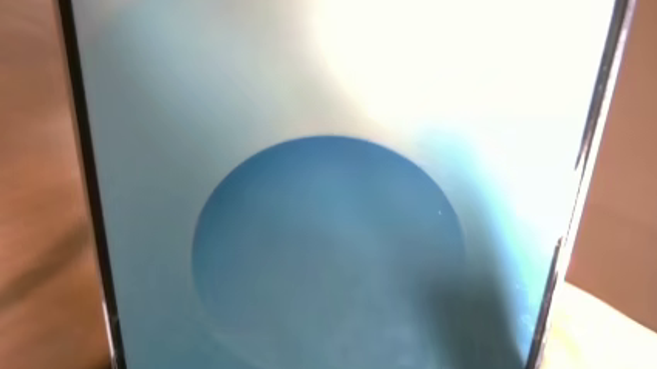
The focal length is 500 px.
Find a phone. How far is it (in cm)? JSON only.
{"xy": [340, 116], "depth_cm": 6.8}
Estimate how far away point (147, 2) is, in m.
0.06
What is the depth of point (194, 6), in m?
0.06
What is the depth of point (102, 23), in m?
0.06
